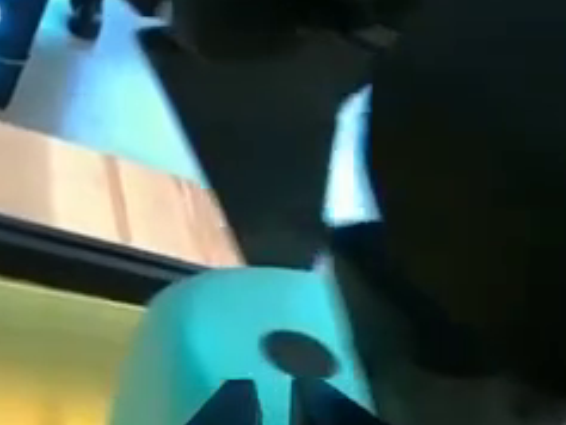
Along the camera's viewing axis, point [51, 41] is 2.511m out.
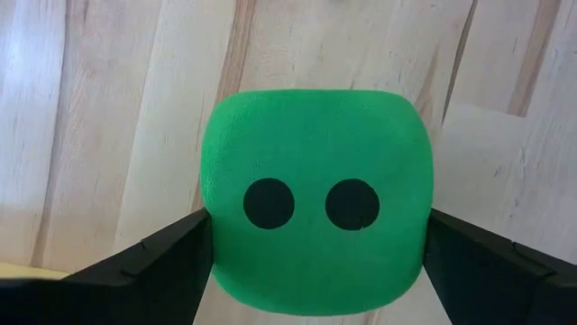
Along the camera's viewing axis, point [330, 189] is 0.093m out.
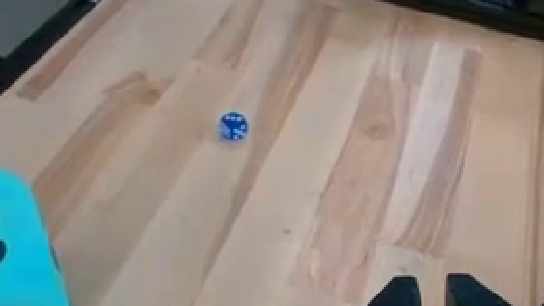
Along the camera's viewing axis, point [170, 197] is 0.402m out.
